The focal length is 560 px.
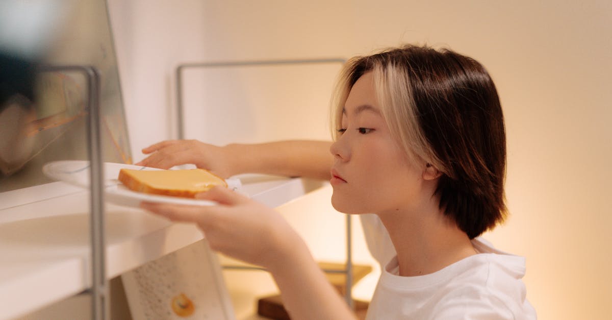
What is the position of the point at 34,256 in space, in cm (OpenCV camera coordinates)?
(-24, 8, 48)

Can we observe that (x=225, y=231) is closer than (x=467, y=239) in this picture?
Yes

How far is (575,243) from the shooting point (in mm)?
1271

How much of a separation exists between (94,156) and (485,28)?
1.07 metres

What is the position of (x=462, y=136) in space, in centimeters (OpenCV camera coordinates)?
(21, -3, 74)

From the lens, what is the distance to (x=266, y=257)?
57cm

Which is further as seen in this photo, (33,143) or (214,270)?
(214,270)

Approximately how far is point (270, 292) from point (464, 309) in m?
0.98

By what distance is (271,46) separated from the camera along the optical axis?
1.45 meters

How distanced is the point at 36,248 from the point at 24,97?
29cm

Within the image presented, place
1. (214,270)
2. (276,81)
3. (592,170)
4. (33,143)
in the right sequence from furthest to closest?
(276,81) > (592,170) > (214,270) > (33,143)

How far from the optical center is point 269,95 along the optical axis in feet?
4.80

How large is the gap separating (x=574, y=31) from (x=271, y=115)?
743mm

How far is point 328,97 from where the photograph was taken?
1.44 meters

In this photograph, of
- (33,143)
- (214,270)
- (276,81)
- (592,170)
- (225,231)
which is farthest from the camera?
(276,81)

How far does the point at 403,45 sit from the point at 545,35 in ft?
1.77

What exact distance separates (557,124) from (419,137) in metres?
0.68

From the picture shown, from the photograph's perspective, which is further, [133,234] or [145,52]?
[145,52]

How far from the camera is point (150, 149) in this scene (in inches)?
33.0

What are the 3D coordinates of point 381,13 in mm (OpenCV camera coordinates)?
(188, -363, 1382)

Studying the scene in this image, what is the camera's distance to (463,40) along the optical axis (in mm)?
1319

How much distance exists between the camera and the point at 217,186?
57cm

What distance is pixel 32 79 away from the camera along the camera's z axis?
29.3 inches
